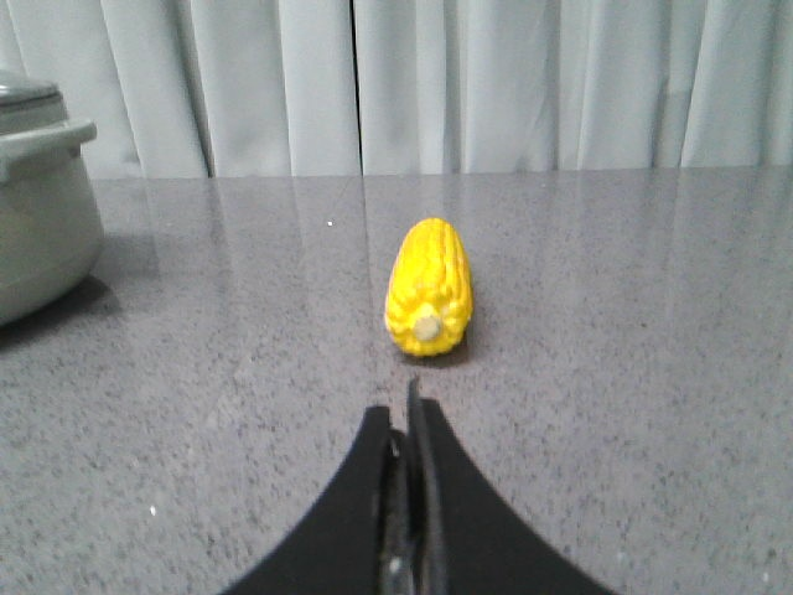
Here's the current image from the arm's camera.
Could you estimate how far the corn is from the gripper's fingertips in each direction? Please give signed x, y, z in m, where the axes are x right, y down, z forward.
(0.017, -0.024, 0.208)
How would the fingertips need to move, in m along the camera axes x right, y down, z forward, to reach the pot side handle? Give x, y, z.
(-0.214, -0.108, 0.232)
